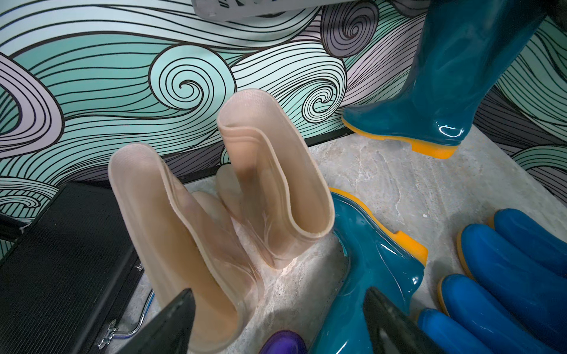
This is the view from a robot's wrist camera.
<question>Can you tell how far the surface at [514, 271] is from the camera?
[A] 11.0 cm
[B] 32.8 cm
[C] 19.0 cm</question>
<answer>B</answer>
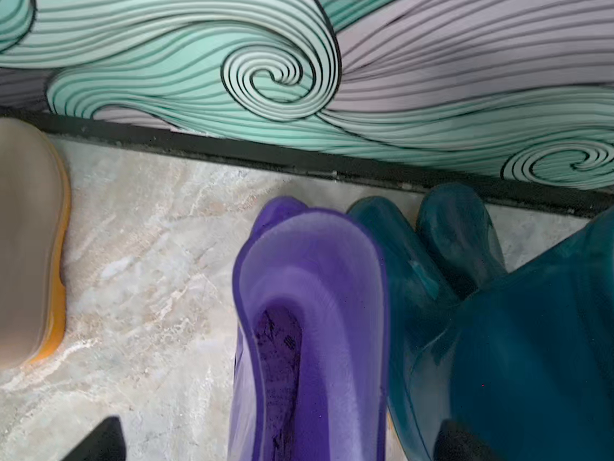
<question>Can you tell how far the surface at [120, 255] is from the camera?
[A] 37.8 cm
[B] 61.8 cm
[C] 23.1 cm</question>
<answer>A</answer>
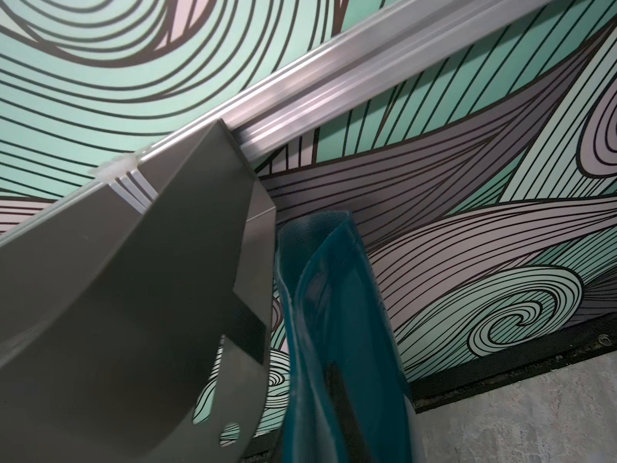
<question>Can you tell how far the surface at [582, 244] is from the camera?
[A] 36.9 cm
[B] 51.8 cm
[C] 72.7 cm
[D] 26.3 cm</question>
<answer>D</answer>
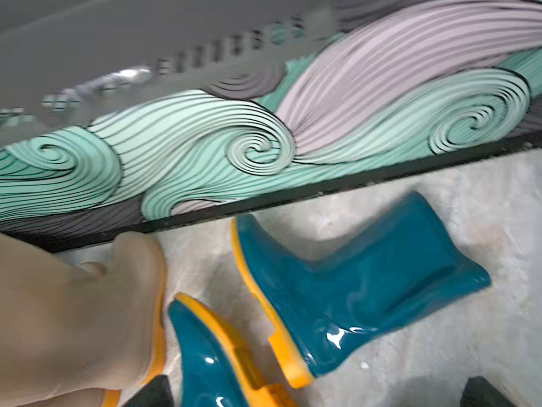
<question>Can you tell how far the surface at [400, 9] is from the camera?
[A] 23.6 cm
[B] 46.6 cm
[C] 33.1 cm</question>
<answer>C</answer>
